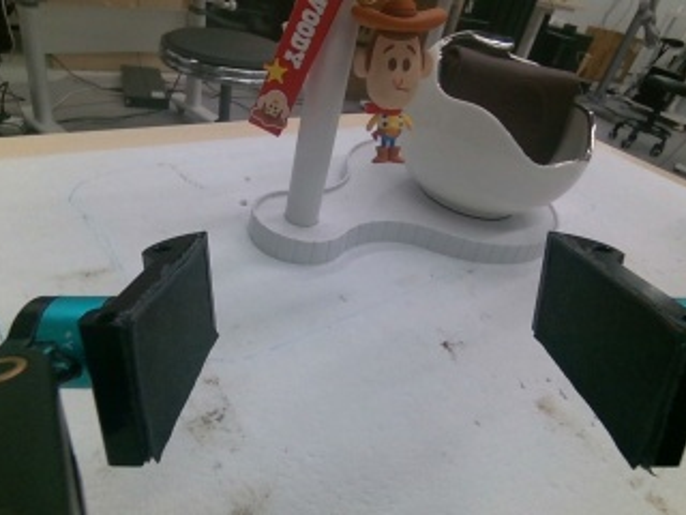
Q: For the red strap located at (292, 65) and pixel (123, 82), whose distance to the camera is larger?
A: pixel (123, 82)
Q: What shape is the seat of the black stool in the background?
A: Round
Q: Judge whether pixel (337, 170) lies more than 200 mm away from the camera. True or false?
A: true
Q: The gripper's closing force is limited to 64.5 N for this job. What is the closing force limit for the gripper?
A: The gripper's closing force is limited to 64.5 N.
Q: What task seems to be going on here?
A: The open gripper seems to be facing a stand with a hanging cowboy figure and a white bowl, perhaps to pick something up or put it away.
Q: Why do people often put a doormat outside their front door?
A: It lets people wipe dirt and water off their shoes before they come inside.
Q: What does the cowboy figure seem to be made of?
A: Plastic or rubber
